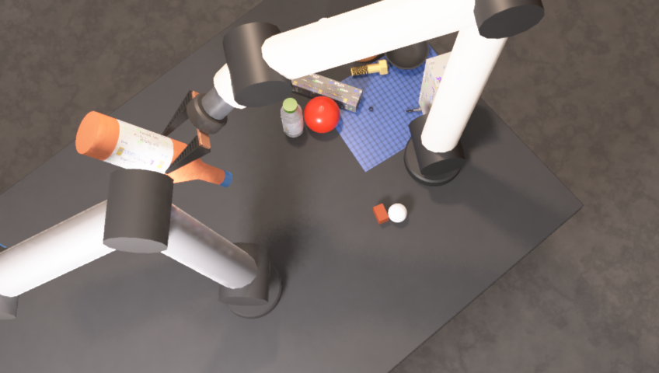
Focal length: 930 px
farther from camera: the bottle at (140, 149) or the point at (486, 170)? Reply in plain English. Given the bottle at (140, 149) and the point at (486, 170), the farther one from the lens is the point at (486, 170).
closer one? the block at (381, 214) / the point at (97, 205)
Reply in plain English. Of the block at (381, 214) and the point at (97, 205), the one in front from the camera's view is the point at (97, 205).
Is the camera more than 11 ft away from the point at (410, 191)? No.
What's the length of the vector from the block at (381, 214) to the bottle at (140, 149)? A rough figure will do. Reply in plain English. The 3D distance between the block at (381, 214) and the bottle at (140, 149) comes to 2 ft.
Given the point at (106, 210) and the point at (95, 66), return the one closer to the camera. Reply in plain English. Out of the point at (106, 210) and the point at (95, 66), closest to the camera is the point at (106, 210).
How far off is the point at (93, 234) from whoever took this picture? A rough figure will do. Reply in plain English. The estimated depth of the point at (93, 234) from the camera is 5 ft.
